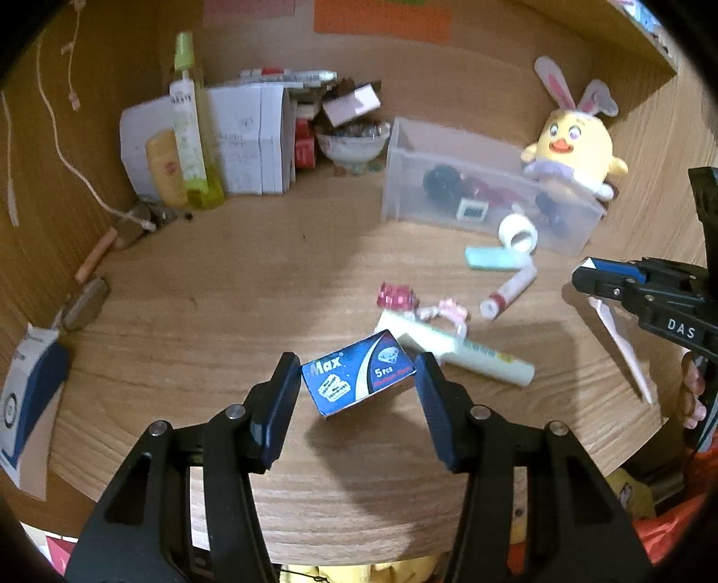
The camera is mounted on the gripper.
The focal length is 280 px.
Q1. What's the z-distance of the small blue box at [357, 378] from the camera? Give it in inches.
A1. About 4.5 inches from the camera.

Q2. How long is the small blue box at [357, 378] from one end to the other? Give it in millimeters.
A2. It measures roughly 46 millimeters.

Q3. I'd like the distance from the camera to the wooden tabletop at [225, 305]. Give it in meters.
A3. Estimated at 0.187 meters.

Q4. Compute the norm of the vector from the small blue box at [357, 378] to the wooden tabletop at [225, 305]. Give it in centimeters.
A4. Straight line: 12.6 centimeters.

